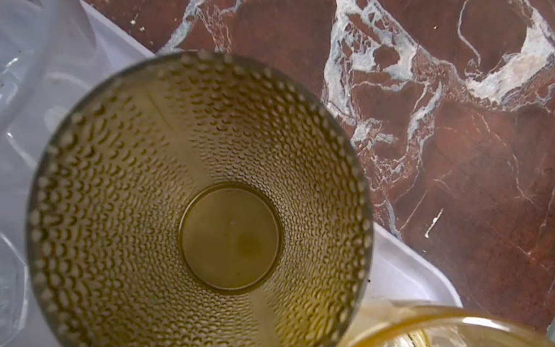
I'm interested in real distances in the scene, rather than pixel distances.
Please estimate how far the spot at pixel (533,92) lies from the spot at pixel (328,62). Tell me briefly.
I get 12.0 cm.
Quick one: depth of the spot at pixel (436,158)? Tell me briefly.
19.6 cm, roughly.
Straight-line distance, the spot at pixel (519,21) to the spot at pixel (241,30)? Tell me briefly.
Best guess: 15.9 cm.
Range to the spot at pixel (533,92)? Tell me briefly.
I'd estimate 20.8 cm.
Give an estimate of the distance between the spot at pixel (479,196) and the spot at pixel (436,158). Tell me briefly.
Roughly 3.1 cm.
Estimate depth: the spot at pixel (499,115). Tell me briefly.
That's 20.4 cm.
